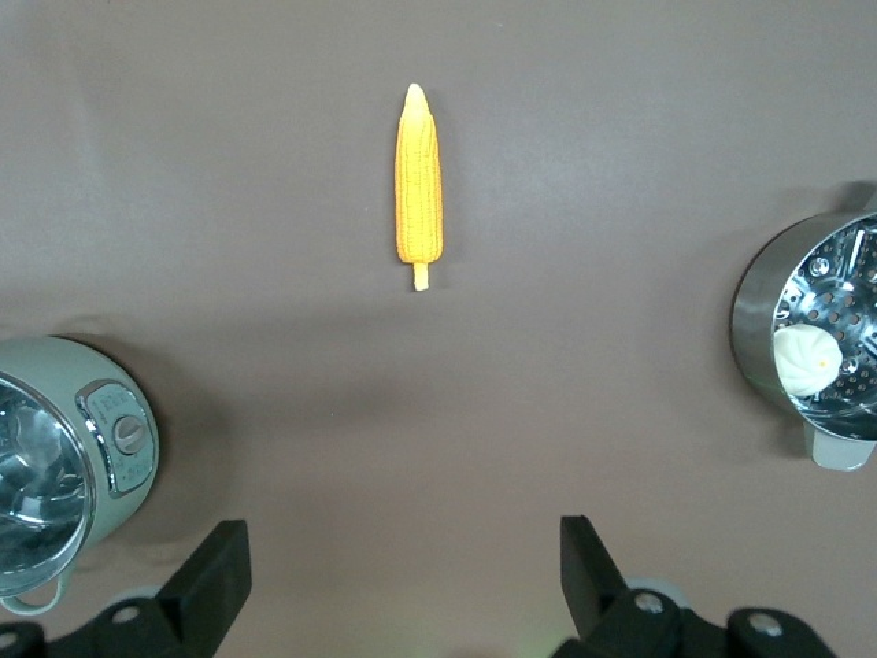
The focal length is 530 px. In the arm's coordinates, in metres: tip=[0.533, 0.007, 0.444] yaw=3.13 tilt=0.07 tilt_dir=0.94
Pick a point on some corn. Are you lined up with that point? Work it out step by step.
Corn: at (418, 232)
Where the gripper would land: (444, 315)
Error right in the picture: about -0.024 m
Error up in the picture: about 0.093 m
Picture right, in the arm's axes = (cos(yaw), sin(yaw)) = (cos(3.13), sin(3.13)) = (-1.000, 0.012)
Picture up, in the arm's axes = (-sin(yaw), cos(yaw)) = (-0.012, -1.000)
Move = error right * picture right + error up * picture up = -0.024 * (-1.000, 0.012) + 0.093 * (-0.012, -1.000) = (0.023, -0.093) m
Goal = tip + move = (0.533, 0.007) + (0.023, -0.093) = (0.556, -0.086) m
Length of the move = sqrt(0.023^2 + (-0.093)^2) = 0.096 m
Lined up (within 0.02 m)? 0.096 >= 0.02, so no
